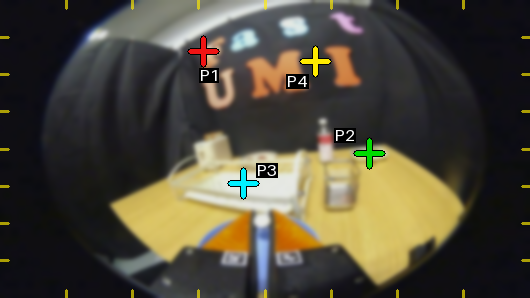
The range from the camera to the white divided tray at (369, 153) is 52.2 cm.
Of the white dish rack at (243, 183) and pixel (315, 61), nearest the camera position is the white dish rack at (243, 183).
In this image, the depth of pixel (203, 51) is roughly 93.1 cm.
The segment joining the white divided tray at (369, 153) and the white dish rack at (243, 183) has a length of 51.5 cm.
